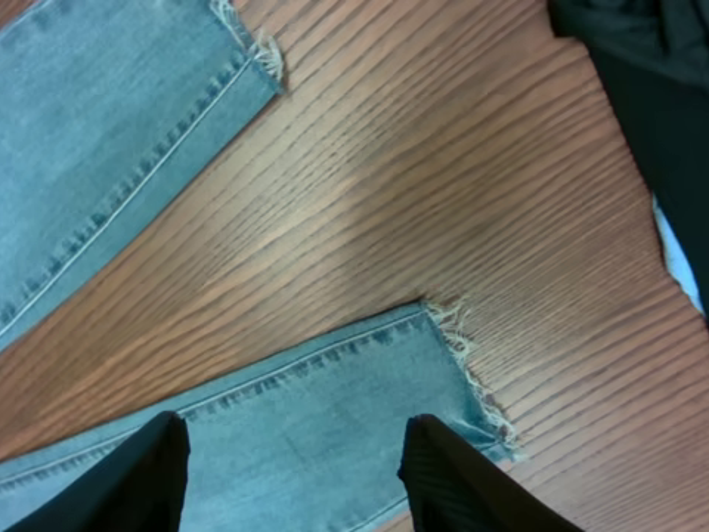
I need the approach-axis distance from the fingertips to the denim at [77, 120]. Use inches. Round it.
Approx. 9 in.
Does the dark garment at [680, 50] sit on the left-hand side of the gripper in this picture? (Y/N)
N.
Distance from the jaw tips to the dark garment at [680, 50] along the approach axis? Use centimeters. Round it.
Approx. 18 cm.
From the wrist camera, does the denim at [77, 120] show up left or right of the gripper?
Left.
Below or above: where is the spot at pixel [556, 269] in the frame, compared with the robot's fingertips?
Above.
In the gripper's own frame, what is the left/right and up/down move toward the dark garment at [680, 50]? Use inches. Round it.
Right by 7 in, up by 3 in.
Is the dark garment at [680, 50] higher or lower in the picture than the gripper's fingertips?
Higher.
